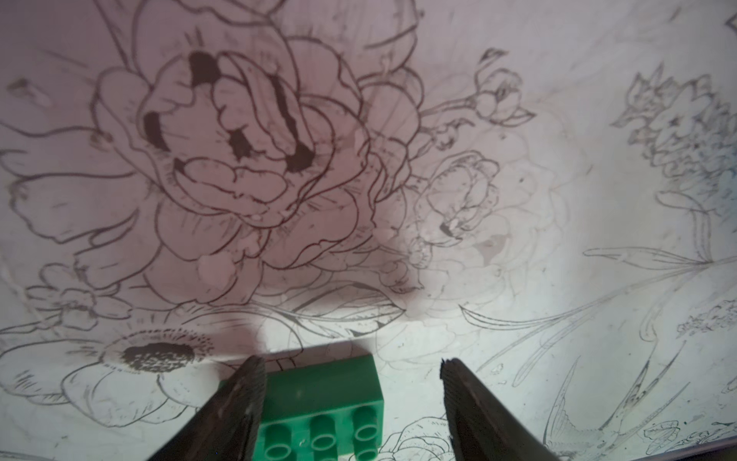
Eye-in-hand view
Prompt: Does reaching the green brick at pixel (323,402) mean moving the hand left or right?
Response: left

